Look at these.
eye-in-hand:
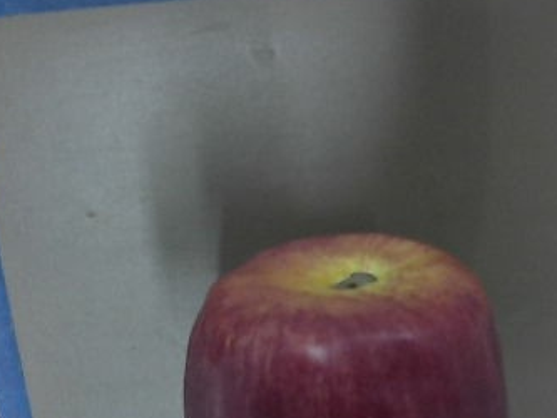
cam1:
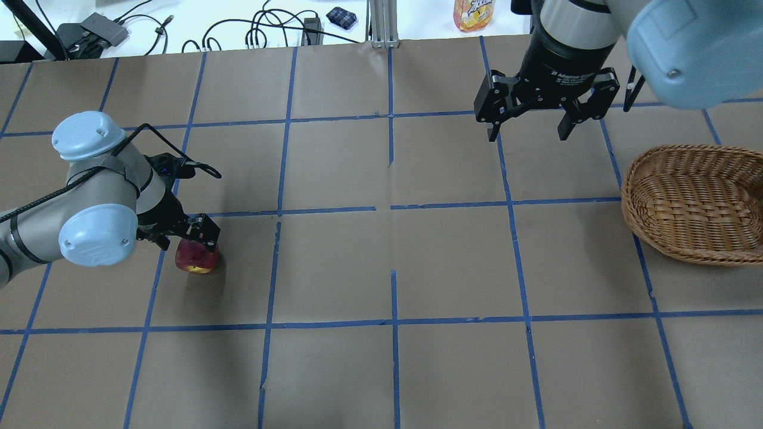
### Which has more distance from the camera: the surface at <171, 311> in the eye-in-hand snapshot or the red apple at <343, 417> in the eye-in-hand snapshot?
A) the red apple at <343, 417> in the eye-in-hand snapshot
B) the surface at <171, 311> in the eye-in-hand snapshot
B)

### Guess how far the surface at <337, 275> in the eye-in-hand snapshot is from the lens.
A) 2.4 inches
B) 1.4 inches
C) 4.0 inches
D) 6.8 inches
D)

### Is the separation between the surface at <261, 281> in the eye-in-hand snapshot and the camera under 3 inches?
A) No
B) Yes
A)

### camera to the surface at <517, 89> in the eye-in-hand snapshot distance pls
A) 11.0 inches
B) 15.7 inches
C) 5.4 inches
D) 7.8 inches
D)

